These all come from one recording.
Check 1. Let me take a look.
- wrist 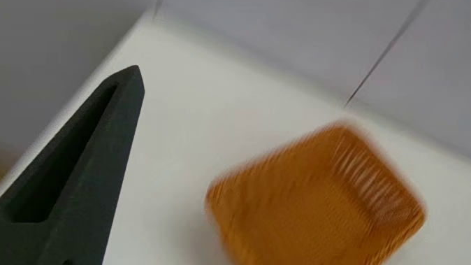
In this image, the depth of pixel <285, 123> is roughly 0.78m.
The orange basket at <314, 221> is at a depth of 0.68m.
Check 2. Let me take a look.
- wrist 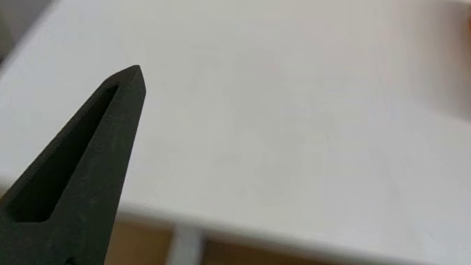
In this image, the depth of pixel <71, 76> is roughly 0.40m.
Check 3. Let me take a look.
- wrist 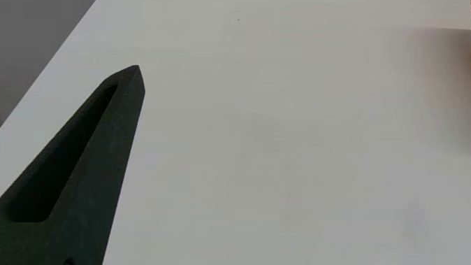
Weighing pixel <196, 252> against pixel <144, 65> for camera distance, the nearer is pixel <196, 252>.
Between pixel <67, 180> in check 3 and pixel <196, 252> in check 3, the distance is 0.23m.
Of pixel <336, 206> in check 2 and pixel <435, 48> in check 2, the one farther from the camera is pixel <435, 48> in check 2.
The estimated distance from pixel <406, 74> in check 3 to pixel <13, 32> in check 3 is 0.74m.
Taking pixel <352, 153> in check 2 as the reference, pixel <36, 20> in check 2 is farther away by 0.68m.
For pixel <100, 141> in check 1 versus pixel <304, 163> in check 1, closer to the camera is pixel <100, 141> in check 1.
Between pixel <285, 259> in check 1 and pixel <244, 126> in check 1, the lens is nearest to pixel <285, 259> in check 1.
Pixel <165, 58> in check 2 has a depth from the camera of 0.42m.
